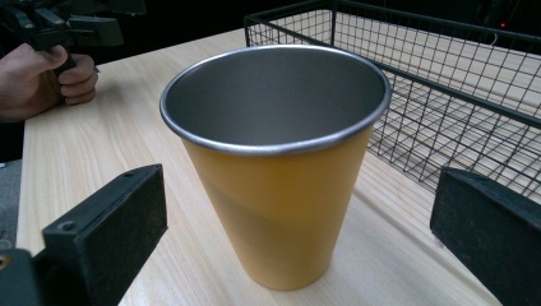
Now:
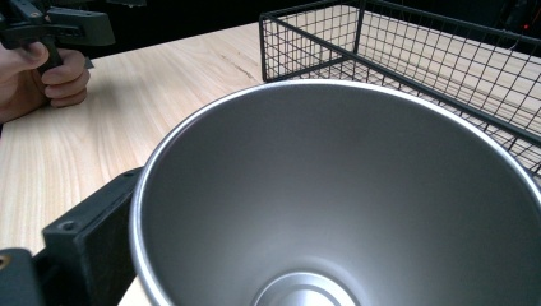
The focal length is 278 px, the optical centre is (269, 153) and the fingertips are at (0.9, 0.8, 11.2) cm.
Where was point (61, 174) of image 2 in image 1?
[81, 154]
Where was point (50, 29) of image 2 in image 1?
[71, 34]
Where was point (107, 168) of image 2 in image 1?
[120, 148]
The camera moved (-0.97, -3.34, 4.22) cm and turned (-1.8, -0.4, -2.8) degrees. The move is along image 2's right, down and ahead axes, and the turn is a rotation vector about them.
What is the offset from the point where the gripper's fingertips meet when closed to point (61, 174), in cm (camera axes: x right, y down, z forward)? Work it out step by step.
Same point in image 1: (81, 154)
Lens distortion: small
Without the rotation = (81, 154) rotated by (1.8, 0.4, 2.8) degrees = (84, 136)
Disparity in y = 136 - 174 = -38 px
Pixels from centre = 136 - 153 = -17 px
Depth = (focal length * move down - pixels from centre * move ahead) / disparity = (278 * (-3.34) - (-17) * 4.22) / (-38) = (-928.52 - (-71.74)) / (-38) = -856.78 / (-38) = 22.5 cm
Right of the camera: about -17.0 cm
Down from the camera: about 1.7 cm
From the fingertips = (right, down, depth) - fingertips = (-17.0, 1.7, 22.5) - (0.9, 0.8, 11.2) = (-17.9, 0.9, 11.3) cm
Between the fingers? no
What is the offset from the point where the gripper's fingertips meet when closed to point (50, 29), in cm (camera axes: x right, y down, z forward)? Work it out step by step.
Same point in image 1: (71, 34)
Lens distortion: small
Without the rotation = (71, 34) rotated by (1.8, 0.4, 2.8) degrees = (77, 14)
Disparity in x = 77 - 50 = 27 px
Pixels from centre = 77 - 269 = -192 px
Depth = (focal length * move right - pixels from centre * move ahead) / disparity = (278 * (-0.97) - (-192) * 4.22) / 27 = (-269.66 - (-810.24)) / 27 = 540.58 / 27 = 20.0 cm
Right of the camera: about -15.9 cm
Down from the camera: about -9.0 cm
From the fingertips = (right, down, depth) - fingertips = (-15.9, -9.0, 20.0) - (0.9, 0.8, 11.2) = (-16.8, -9.8, 8.8) cm
Between the fingers? no
